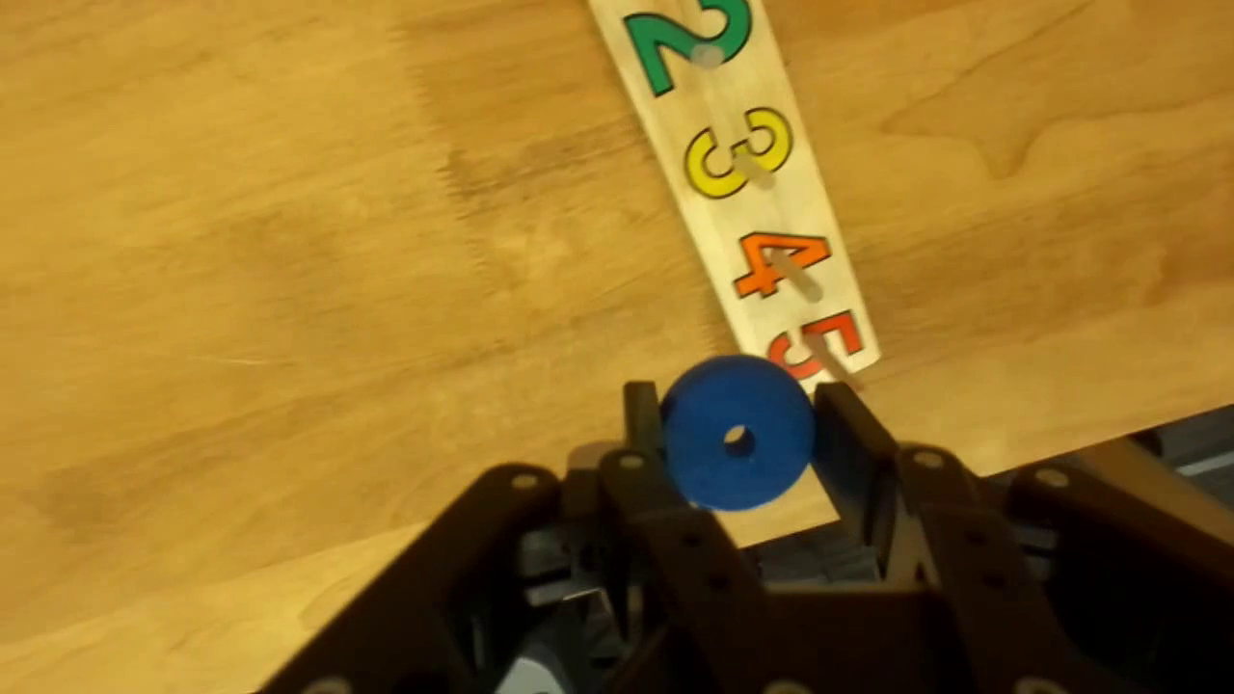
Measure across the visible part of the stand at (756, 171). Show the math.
True span: about 5.5 cm
Opposite edges: (676, 206), (812, 148)
Span in pixels = sqrt((812 - 676)^2 + (206 - 148)^2) = 148 px
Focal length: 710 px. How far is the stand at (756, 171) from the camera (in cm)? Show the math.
Depth = focal length * true span / span in pixels = 710 * 5.5 / 148 = 26.4 cm
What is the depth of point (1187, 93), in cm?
27.7
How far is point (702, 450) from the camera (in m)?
0.167
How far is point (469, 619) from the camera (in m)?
0.092
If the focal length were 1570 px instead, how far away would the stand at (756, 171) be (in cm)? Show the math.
Depth = focal length * true span / span in pixels = 1570 * 5.5 / 148 = 58.3 cm
